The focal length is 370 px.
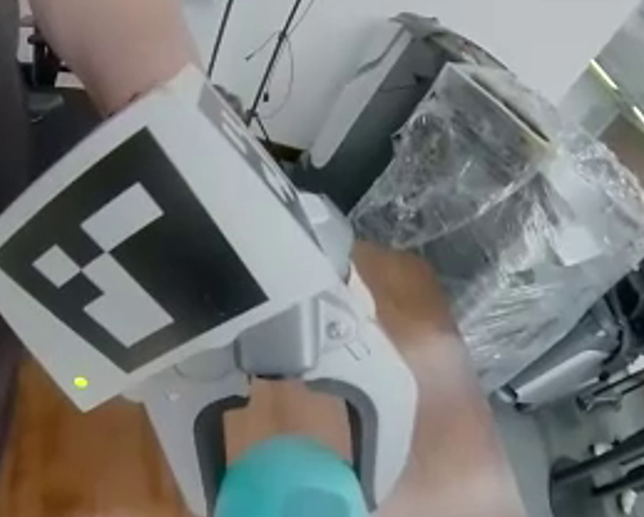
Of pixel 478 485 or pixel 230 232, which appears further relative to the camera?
pixel 478 485

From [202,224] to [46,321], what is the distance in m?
0.050

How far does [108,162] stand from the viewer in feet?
0.227

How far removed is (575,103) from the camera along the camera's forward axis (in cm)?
476.5

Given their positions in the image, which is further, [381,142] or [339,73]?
[339,73]

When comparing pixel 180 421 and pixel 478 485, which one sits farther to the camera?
pixel 478 485

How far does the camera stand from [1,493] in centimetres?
19.9

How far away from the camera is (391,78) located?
1476mm

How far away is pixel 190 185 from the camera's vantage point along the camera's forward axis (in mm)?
75

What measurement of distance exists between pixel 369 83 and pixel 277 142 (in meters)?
0.595

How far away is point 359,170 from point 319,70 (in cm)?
56.4

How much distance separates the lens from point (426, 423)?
1.401ft

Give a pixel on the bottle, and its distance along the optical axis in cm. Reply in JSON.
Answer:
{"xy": [292, 473], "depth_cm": 14.3}

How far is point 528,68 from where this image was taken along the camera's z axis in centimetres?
209.3

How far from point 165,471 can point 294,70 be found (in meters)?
1.816

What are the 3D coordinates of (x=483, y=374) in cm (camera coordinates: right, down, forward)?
(53.4, 35.5, 114.0)

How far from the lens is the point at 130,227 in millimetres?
76

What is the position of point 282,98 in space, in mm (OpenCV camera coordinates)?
(-182, -779, 1829)
